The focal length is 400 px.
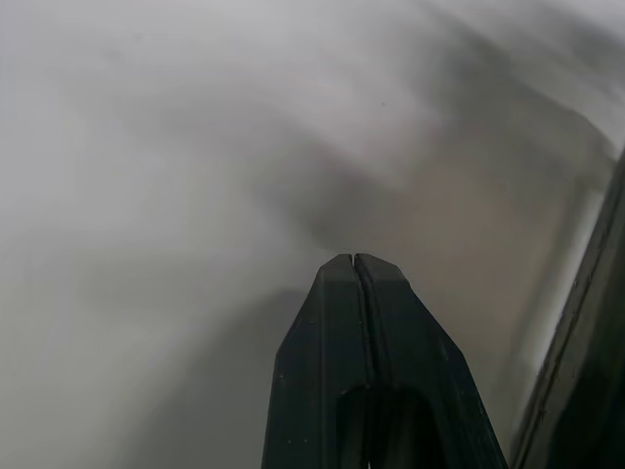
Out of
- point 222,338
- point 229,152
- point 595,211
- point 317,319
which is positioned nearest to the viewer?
point 317,319

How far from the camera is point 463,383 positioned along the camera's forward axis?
0.060 meters

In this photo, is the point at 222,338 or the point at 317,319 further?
the point at 222,338

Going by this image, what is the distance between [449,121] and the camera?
15.7 centimetres

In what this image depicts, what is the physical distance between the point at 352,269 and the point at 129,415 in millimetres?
55

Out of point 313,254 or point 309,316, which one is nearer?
point 309,316

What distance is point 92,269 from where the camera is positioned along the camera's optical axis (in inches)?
3.73

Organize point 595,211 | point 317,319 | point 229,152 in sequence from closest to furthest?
1. point 317,319
2. point 229,152
3. point 595,211

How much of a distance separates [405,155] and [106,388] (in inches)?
4.44

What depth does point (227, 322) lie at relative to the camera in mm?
96

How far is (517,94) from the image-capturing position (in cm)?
17.8

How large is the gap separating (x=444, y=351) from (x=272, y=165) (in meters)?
0.079

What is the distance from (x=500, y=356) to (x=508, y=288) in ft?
0.075

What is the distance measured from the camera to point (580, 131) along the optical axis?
0.578ft

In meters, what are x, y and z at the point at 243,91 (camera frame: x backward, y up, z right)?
(-0.135, 0.049, -0.023)

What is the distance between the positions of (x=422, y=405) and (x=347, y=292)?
0.023m

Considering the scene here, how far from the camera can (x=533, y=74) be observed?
0.620 feet

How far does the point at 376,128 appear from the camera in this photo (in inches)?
5.64

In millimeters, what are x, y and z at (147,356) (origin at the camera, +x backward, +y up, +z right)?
(-88, -27, -37)

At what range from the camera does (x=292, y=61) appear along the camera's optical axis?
14.9 cm

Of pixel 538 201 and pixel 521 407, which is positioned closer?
pixel 521 407

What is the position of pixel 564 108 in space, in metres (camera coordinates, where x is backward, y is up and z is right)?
(-0.182, 0.059, 0.117)

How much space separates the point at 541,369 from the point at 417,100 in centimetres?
10.5
